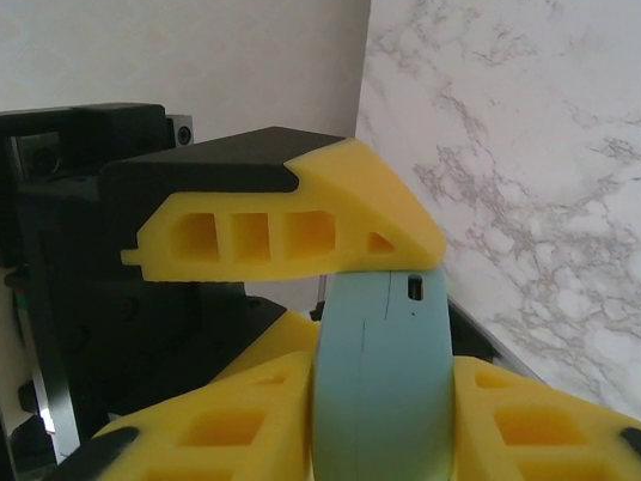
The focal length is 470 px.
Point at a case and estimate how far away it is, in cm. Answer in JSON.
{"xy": [382, 384], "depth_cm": 7.9}
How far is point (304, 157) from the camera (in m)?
0.096
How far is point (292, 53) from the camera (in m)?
0.670
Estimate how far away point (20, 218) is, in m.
0.091
